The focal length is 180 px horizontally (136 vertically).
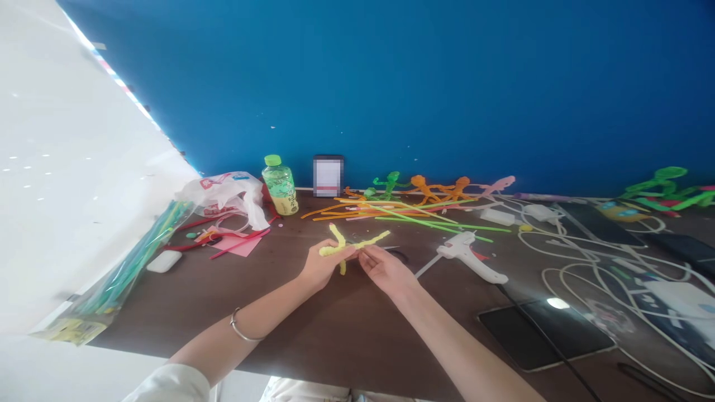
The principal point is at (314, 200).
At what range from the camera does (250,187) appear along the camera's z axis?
15.02 inches

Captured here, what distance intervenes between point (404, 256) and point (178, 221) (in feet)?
1.71

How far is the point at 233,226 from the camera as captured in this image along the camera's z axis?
44.9 cm

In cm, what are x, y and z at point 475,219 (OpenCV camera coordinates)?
(39.9, 6.4, 44.2)

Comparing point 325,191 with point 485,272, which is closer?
point 485,272

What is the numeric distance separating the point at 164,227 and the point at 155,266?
111mm

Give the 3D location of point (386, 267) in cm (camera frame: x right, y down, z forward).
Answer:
(11.9, 14.7, 29.3)

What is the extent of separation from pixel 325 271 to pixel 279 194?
225mm

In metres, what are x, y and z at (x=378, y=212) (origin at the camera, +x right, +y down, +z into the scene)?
(0.166, 0.042, 0.465)

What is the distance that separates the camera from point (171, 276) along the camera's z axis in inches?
13.94

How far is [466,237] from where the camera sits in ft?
1.23

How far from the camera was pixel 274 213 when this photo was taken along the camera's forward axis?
19.14 inches

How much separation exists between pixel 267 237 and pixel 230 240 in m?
0.09

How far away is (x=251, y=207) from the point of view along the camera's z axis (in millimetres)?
375

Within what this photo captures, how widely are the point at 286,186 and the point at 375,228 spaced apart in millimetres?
252

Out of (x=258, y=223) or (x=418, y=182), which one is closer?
(x=258, y=223)

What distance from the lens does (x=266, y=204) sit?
0.50 m

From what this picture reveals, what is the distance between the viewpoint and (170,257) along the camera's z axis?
376mm

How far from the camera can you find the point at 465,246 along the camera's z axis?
0.36 m

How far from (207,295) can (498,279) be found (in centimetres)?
52.3

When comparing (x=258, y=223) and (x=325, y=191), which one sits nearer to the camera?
(x=258, y=223)
